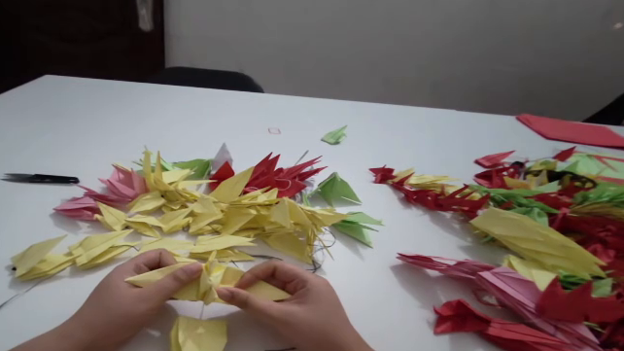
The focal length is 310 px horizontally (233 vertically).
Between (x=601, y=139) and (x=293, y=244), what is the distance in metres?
1.03

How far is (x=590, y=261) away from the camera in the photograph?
379 millimetres

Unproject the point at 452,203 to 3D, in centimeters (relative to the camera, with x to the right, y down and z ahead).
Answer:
(18.4, 5.7, 50.4)

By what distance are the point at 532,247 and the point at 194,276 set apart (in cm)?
37.1

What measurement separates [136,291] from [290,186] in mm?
292

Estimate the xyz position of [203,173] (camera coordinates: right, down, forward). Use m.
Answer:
(-0.151, -0.011, 0.436)

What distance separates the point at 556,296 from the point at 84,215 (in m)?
0.47

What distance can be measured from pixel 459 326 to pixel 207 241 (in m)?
0.26

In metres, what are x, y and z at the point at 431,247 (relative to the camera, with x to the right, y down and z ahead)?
(0.141, 0.118, 0.418)

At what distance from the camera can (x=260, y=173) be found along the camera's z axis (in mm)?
438

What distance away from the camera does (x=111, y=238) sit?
0.26 metres

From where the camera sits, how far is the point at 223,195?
0.38m

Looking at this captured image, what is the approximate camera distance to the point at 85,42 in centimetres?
124.6

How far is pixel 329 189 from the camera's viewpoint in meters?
0.47

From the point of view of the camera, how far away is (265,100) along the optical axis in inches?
35.02

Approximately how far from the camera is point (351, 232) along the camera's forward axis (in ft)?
1.32

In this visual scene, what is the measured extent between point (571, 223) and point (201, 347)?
1.541ft

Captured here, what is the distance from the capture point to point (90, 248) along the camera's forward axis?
24.9 centimetres
